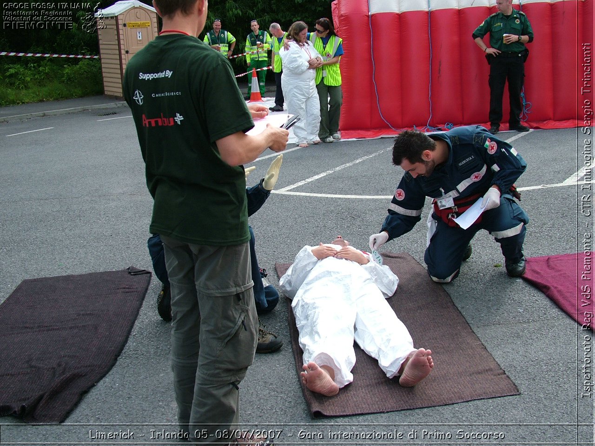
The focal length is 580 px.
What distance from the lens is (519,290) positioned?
4129 millimetres

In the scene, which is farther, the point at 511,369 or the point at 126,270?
the point at 126,270

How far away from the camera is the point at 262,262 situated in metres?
4.93

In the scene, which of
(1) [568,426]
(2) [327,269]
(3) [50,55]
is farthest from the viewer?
(3) [50,55]

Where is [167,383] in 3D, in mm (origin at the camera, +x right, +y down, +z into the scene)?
(-732, 901, 3268)

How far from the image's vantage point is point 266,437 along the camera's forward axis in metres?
2.75

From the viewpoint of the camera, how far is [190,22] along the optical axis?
221 cm

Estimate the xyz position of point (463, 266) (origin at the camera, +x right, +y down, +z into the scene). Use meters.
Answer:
(1.31, 0.34, 4.61)

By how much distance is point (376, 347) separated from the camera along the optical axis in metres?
3.35

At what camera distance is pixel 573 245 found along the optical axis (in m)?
4.80

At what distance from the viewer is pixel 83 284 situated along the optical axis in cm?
457

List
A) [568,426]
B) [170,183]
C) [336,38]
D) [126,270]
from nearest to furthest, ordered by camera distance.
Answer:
[170,183] → [568,426] → [126,270] → [336,38]

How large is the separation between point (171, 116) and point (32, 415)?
71.1 inches

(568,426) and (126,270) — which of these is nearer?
(568,426)

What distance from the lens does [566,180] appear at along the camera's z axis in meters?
6.62

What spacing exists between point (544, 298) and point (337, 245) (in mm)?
1458

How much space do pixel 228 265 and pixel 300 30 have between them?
25.3 ft

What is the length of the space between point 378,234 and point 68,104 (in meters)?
14.4

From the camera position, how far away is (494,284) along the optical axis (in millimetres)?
4246

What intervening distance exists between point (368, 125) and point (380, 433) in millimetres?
8114

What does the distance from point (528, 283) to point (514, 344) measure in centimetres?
89

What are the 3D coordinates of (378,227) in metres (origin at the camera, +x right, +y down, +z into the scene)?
(0.77, 0.04, 5.53)
